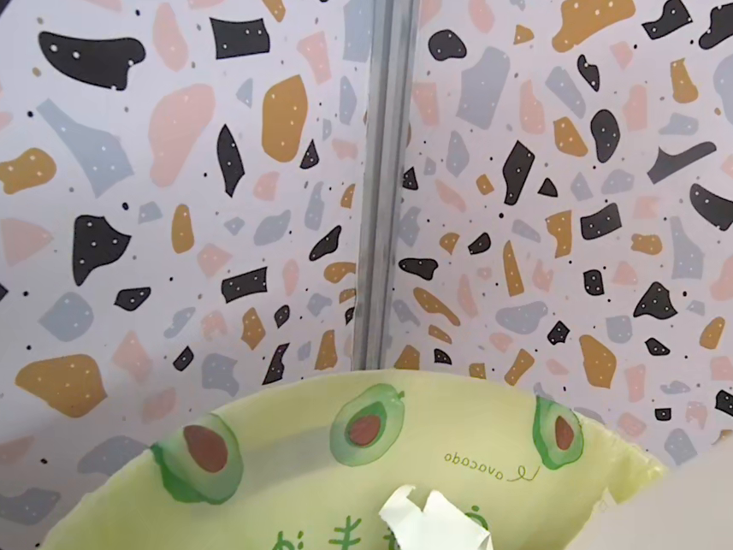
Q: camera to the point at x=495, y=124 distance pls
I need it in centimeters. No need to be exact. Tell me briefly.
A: Looks like 58 cm.
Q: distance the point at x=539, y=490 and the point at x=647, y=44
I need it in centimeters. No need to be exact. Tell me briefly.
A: Close to 38 cm.
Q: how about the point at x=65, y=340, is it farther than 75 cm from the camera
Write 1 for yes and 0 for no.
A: 0
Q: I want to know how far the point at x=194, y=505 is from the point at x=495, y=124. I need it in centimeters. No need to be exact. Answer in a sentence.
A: I get 44 cm.
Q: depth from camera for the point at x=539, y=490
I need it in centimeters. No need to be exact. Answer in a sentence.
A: I'd estimate 29 cm.
